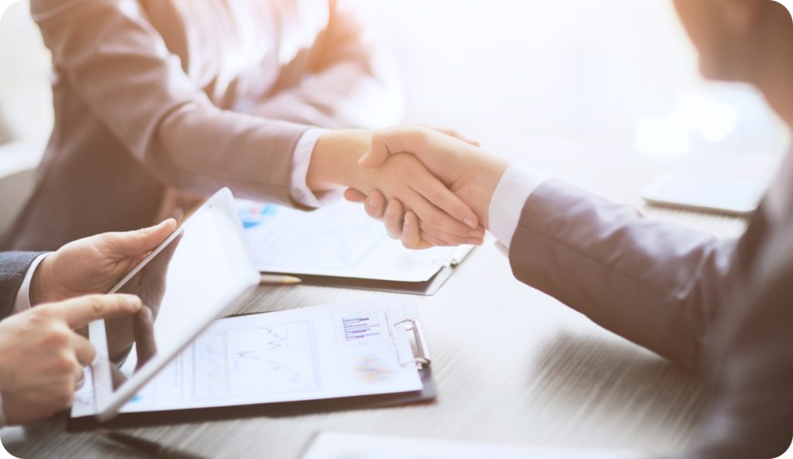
Camera distance of the white tablet? (in centimetres) No need to be exact. Answer: 77 centimetres
the camera and the printed document seen at 283,359 more than 40 centimetres apart? Yes or no? Answer: yes
Relative to the camera, is the spot at pixel 170,155 nearer than the clipboard seen at 282,408? Yes or no? Answer: no
